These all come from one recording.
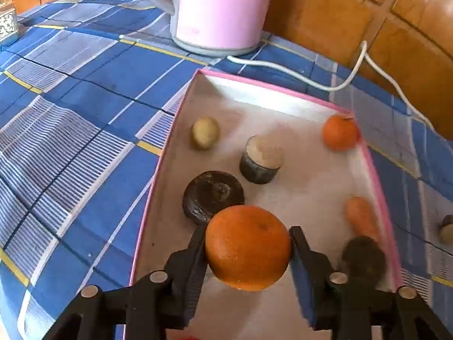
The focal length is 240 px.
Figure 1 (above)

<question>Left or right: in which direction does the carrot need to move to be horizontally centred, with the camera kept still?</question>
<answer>left</answer>
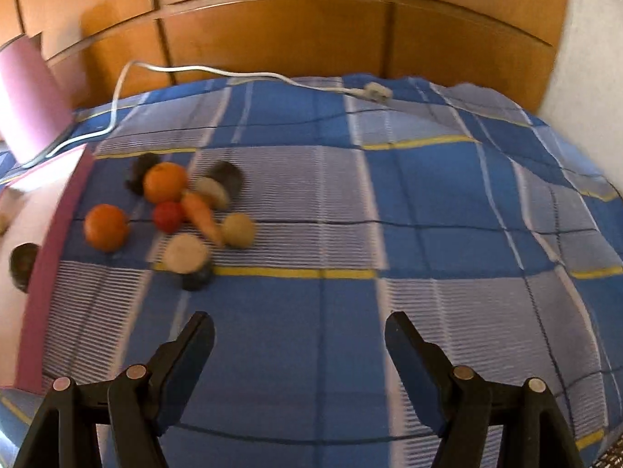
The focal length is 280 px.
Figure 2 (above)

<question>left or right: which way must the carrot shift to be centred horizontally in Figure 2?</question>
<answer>right</answer>
